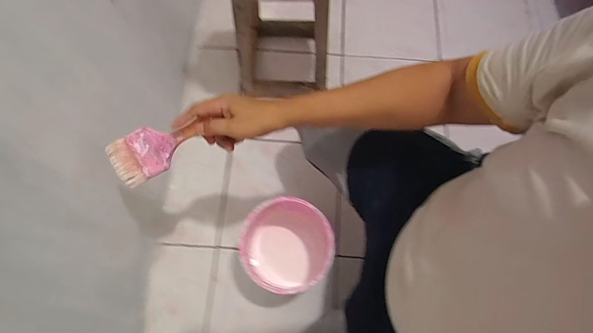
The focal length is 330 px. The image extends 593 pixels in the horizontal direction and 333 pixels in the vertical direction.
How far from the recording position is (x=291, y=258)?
2.718ft

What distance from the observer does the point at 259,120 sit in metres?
0.440

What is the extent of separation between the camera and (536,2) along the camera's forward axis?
1.117m

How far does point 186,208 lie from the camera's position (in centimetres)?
86.5

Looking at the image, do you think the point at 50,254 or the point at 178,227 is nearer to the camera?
the point at 50,254

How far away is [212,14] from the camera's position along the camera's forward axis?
1042 millimetres

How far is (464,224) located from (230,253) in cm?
62.2

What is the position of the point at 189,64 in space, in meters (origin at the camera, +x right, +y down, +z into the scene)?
(-0.318, -0.304, 0.973)

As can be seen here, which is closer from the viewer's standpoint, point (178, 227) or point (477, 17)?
point (178, 227)

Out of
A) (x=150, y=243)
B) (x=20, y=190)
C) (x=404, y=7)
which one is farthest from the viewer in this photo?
(x=404, y=7)

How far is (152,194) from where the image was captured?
2.814 ft

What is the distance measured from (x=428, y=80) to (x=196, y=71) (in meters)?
0.756

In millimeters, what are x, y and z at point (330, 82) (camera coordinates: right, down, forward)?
(108, -272, 1056)

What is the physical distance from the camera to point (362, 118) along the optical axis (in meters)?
0.451

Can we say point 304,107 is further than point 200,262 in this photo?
No

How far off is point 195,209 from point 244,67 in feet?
1.294

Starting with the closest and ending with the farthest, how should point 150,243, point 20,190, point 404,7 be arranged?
point 20,190 < point 150,243 < point 404,7

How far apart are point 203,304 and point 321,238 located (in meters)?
0.336

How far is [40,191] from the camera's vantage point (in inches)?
17.61

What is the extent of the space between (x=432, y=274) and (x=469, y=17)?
1.099m

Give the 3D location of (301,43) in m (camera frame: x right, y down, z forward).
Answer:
(0.016, -0.390, 1.030)

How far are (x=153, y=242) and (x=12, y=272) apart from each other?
43.0 cm

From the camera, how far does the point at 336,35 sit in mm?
990
